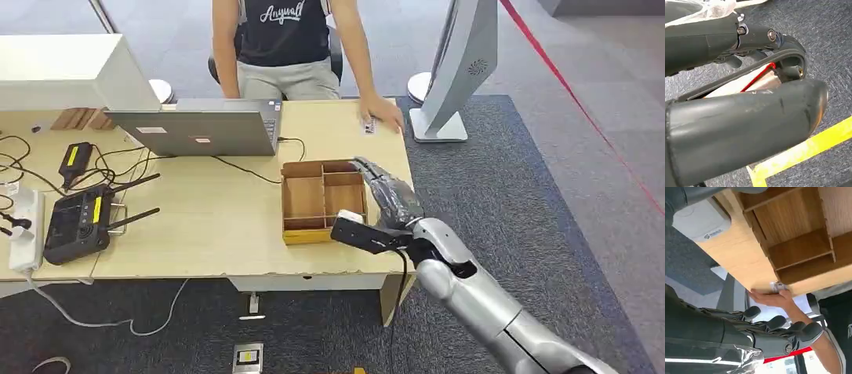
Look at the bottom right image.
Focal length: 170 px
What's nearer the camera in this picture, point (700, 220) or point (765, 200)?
point (765, 200)
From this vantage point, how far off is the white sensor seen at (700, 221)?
around 28.9 cm
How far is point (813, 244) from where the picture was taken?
around 26.0 cm
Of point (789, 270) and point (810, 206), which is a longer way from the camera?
point (789, 270)
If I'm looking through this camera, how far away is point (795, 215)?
around 26.0 cm
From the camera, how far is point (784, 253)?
around 27.7 cm
